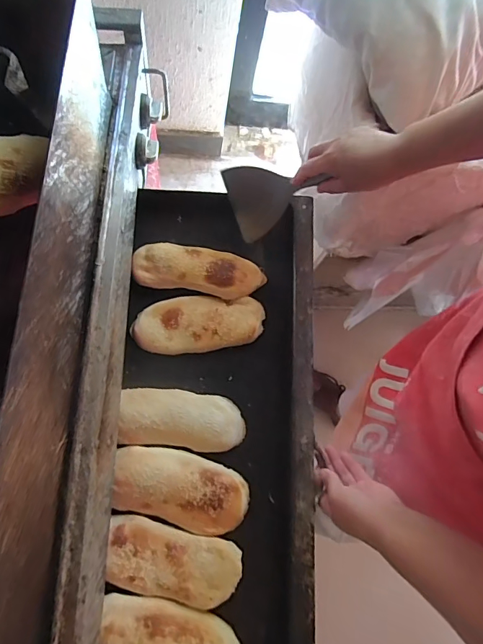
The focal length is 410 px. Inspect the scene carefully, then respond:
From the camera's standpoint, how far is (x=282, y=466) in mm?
615

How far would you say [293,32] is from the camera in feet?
3.374

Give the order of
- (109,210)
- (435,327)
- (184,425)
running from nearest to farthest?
(109,210) → (184,425) → (435,327)

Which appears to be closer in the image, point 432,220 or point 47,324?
point 47,324

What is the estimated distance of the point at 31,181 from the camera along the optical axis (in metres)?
0.413

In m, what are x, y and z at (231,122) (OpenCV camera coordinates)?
(-0.035, -0.703, 1.375)

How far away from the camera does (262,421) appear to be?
625 millimetres

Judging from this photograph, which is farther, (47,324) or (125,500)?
(125,500)

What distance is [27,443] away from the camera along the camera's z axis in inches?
13.02

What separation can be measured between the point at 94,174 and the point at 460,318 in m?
0.479

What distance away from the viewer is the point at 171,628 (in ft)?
1.772

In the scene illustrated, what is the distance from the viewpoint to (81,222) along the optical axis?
0.456 meters

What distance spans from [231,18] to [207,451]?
91.2 centimetres

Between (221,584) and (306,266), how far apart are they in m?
0.433

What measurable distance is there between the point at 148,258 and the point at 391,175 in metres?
0.358

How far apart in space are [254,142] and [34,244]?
1.220m

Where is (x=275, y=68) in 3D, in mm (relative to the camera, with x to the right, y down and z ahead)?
(101, -755, 1161)

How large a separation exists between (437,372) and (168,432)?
0.347 m

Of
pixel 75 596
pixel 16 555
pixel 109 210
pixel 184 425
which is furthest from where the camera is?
pixel 184 425

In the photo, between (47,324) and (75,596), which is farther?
(75,596)

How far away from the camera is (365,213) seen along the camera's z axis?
0.640m

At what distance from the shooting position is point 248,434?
0.619 metres

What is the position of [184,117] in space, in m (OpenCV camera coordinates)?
(-0.169, -0.614, 1.156)
